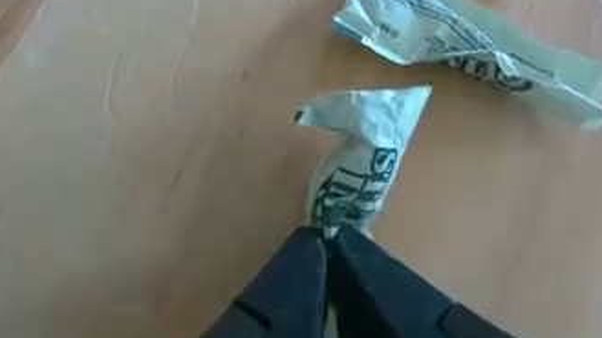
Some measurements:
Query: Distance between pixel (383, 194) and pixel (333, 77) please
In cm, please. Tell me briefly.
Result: Just about 3 centimeters.
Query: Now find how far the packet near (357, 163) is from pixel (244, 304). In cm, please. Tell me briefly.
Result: My estimate is 4 centimeters.
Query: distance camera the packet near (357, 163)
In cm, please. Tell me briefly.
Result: It's 11 centimeters away.
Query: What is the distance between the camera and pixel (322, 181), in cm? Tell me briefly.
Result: The depth is 11 centimeters.
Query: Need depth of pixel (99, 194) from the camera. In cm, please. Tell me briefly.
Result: The depth is 11 centimeters.
